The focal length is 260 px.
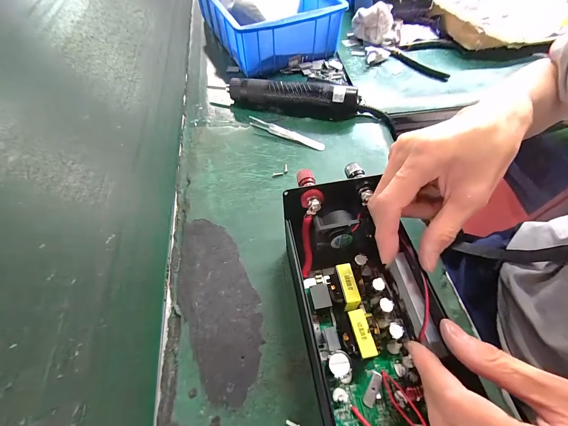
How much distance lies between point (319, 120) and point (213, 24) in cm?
30.6

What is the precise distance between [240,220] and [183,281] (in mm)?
89

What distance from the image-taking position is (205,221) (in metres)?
0.306

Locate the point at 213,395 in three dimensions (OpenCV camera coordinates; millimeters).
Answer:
(-58, 149, 216)

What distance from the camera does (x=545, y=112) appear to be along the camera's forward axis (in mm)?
295

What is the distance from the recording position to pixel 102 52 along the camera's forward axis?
0.541 m

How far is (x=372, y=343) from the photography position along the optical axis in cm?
20.0

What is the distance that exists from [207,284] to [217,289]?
0.039ft

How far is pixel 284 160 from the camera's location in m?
0.360

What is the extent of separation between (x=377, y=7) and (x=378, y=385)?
56.1 centimetres

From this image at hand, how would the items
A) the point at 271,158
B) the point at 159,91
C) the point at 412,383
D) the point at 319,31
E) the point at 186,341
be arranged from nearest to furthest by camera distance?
the point at 412,383
the point at 186,341
the point at 271,158
the point at 319,31
the point at 159,91

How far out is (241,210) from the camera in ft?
1.032

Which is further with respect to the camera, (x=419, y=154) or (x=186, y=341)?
(x=186, y=341)

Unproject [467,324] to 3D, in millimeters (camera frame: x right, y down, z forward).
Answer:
(170, 102, 244)

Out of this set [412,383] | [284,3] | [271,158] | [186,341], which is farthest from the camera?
[284,3]

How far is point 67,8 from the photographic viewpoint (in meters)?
0.633

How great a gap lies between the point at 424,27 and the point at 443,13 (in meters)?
0.036

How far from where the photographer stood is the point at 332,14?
0.425 metres

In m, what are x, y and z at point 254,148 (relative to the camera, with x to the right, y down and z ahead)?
(-0.041, -0.090, 0.371)

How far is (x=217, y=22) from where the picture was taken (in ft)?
1.554

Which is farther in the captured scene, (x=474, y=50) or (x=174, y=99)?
(x=174, y=99)

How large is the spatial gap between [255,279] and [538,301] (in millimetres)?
353

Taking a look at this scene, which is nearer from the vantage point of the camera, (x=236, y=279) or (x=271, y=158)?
(x=236, y=279)
